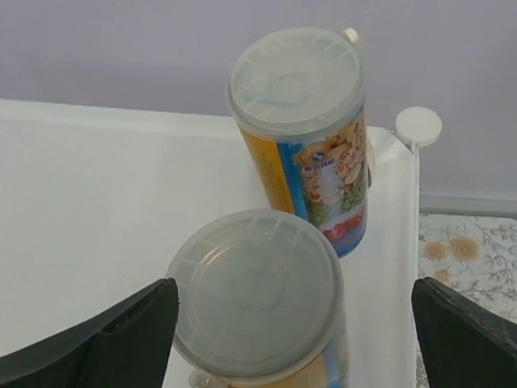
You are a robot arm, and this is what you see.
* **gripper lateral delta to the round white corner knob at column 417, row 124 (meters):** 0.093 right
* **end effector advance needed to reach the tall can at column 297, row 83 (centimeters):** 10.5
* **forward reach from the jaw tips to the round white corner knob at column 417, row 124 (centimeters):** 21.2
